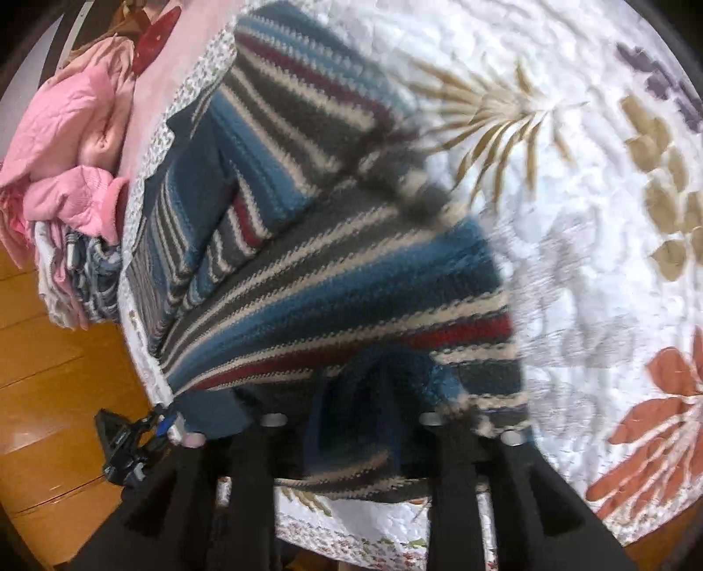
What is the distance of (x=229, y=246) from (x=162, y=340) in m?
0.271

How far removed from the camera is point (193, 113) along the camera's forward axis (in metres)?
0.194

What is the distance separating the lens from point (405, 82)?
0.350ft

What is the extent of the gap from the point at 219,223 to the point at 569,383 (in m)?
0.254

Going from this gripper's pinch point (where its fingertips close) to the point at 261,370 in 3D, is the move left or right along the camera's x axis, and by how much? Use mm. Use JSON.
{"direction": "left", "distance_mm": 78}

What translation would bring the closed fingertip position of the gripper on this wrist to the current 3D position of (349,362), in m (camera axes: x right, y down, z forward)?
(-0.003, 0.001, 0.028)

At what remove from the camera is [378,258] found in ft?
0.441

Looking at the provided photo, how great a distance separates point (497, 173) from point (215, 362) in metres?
0.289

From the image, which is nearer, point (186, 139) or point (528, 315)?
point (528, 315)

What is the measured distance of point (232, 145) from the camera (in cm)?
16.1

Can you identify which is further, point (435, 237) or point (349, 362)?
point (349, 362)

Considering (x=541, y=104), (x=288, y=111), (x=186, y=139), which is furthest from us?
(x=186, y=139)

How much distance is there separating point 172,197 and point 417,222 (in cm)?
24.0

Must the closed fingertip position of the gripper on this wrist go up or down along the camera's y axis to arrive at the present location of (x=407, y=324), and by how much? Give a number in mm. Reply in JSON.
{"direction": "up", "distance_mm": 24}

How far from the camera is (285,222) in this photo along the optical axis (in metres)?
0.150

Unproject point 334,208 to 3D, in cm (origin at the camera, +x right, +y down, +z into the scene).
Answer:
(-1.0, -4.9, 14.2)

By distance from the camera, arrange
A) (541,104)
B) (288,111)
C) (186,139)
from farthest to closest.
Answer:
(186,139), (288,111), (541,104)

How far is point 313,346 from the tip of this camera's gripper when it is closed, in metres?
0.053

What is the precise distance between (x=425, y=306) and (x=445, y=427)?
0.064 m

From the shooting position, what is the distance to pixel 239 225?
6.83 inches

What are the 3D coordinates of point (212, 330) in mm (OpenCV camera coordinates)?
(-136, 30, 239)

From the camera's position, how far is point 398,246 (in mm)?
127

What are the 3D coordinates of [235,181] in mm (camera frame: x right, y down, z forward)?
(-84, -85, 168)

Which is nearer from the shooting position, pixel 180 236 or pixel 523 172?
pixel 523 172

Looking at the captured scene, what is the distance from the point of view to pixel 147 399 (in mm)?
1328

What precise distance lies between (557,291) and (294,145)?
150mm

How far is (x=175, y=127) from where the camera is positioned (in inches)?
8.36
